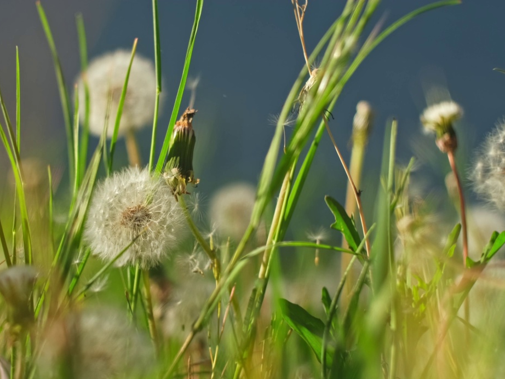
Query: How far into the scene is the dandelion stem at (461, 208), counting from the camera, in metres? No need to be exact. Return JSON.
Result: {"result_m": 0.34}
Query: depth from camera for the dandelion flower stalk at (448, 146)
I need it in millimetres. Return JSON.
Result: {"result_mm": 377}
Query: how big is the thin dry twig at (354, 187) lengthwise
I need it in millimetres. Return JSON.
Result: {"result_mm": 55}
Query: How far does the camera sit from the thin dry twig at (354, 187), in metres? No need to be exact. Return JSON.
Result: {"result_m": 0.33}
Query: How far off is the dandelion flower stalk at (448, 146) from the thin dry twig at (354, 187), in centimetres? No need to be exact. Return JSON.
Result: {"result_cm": 7}
